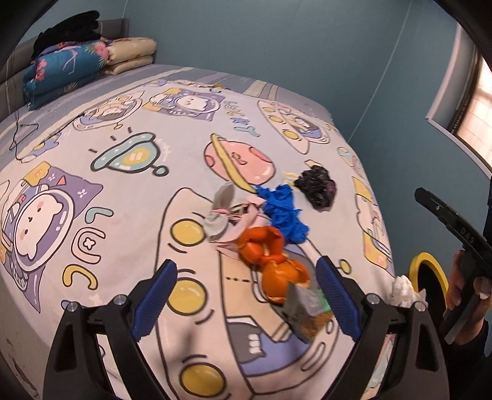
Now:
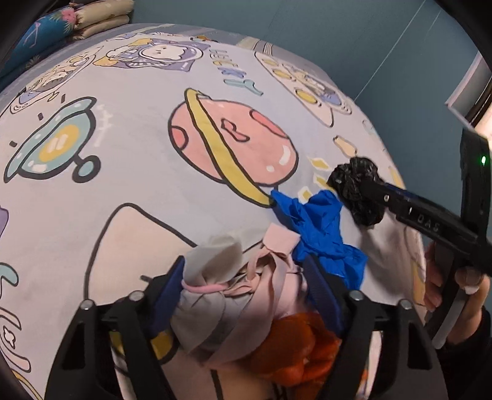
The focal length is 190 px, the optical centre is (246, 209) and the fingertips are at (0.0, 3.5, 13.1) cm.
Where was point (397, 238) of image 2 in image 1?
[347, 217]
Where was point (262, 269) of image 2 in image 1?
[245, 209]
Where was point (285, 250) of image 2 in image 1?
[257, 203]
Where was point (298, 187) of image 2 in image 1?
[273, 186]
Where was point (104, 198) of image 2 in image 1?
[173, 184]
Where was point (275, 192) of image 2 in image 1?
[259, 187]
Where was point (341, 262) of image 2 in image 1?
[287, 212]
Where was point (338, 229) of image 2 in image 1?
[291, 202]
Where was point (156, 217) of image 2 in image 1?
[199, 194]
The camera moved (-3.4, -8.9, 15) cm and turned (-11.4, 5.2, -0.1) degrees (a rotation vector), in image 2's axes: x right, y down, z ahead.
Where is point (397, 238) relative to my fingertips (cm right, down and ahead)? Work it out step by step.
Same point in image 1: (347, 217)
Lens distortion: too large to triangulate
Depth by eye ~ 19.2 cm
Right of the camera ~ 20.2 cm
Down from the camera ~ 3.9 cm
From the fingertips = (right, down, depth) - fingertips = (20.2, 3.9, 19.2) - (0.0, 3.5, 13.1) = (20.2, 0.4, 6.1) cm
Would the fingertips close on that exact spot? no
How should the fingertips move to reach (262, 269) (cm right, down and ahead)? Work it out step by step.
Same point in image 1: (245, 209)
Lens distortion: small
Without the rotation = (245, 209) rotated by (11.4, -5.2, 0.1) degrees = (227, 171)
Parallax in y = 171 - 269 = -98 px
Pixels from centre = 171 - 209 = -38 px
Depth = (focal length * move down - pixels from centre * move ahead) / parallax = (190 * (-8.9) - (-38) * 15) / (-98) = (-1691 - (-570)) / (-98) = -1121 / (-98) = 11.4 cm
Right of the camera ~ 1.0 cm
Down from the camera ~ 3.8 cm
From the fingertips = (right, down, depth) - fingertips = (1.0, 3.8, 11.4) - (0.0, 3.5, 13.1) = (1.0, 0.3, -1.7) cm
Would the fingertips close on that exact spot? yes
